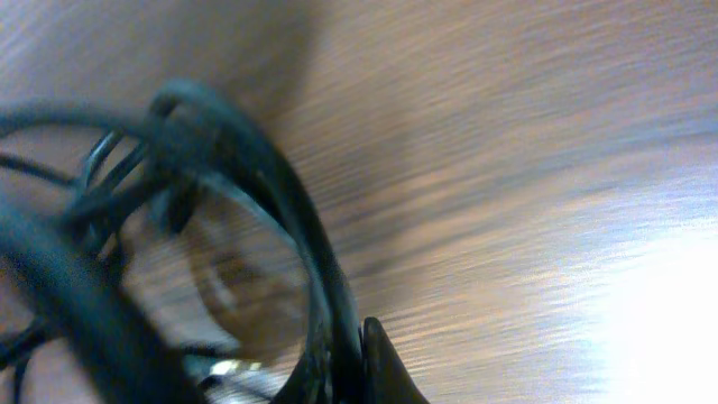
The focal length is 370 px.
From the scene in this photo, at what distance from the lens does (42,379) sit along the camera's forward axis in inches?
7.98

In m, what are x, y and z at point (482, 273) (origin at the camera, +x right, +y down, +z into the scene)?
(0.043, 0.025, 0.123)

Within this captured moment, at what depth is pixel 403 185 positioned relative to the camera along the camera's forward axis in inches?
5.12

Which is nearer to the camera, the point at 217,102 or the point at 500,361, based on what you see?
the point at 500,361

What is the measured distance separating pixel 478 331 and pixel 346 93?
9.7 centimetres

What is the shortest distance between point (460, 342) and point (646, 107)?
3.67 inches

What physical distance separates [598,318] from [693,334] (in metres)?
0.02

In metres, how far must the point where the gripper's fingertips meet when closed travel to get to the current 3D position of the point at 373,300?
0.04

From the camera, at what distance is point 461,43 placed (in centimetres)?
12.0

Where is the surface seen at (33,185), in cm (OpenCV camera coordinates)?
(-17.3, -0.8, 19.4)

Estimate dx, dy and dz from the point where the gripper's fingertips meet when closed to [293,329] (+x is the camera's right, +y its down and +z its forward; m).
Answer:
(-0.025, 0.017, 0.050)

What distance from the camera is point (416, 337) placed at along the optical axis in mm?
132

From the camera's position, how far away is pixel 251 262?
0.489ft

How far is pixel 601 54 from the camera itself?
0.352 ft

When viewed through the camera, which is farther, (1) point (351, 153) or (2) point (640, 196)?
(1) point (351, 153)

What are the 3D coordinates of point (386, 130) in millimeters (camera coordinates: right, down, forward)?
(11, -25, 131)

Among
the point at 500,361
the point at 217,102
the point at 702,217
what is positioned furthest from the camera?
the point at 217,102

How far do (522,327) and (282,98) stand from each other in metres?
0.12

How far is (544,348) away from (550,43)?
0.10m

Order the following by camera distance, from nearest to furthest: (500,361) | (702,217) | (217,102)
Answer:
(702,217) → (500,361) → (217,102)

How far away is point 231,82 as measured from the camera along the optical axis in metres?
0.15

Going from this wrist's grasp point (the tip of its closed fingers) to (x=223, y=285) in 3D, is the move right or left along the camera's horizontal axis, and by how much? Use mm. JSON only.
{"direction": "left", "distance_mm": 56}

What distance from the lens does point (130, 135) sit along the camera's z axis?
166 millimetres

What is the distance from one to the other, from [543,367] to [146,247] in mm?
170

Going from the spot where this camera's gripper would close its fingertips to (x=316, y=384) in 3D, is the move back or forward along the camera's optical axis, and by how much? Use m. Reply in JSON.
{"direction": "back", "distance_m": 0.035}

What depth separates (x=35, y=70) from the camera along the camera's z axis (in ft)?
0.64

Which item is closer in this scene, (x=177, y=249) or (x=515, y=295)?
(x=515, y=295)
